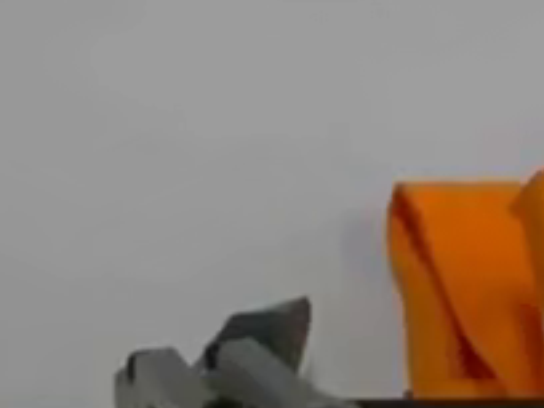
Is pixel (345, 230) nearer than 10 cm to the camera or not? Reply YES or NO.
NO.
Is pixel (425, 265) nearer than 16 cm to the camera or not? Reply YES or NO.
NO.
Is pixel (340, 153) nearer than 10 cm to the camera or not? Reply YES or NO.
NO.
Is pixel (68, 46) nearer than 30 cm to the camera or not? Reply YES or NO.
NO.
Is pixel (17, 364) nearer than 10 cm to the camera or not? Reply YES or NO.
NO.
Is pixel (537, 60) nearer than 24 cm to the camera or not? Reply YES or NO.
NO.
